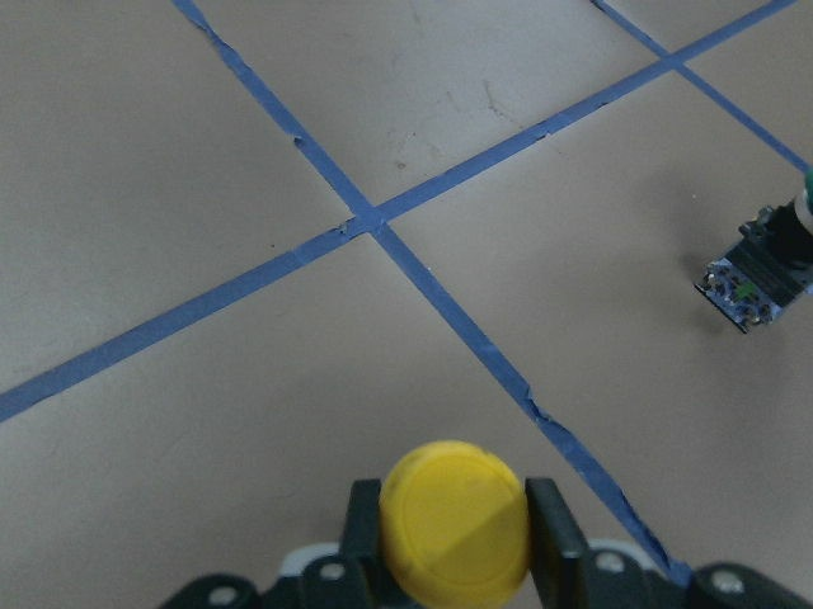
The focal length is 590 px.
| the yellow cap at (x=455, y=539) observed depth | 5 in |
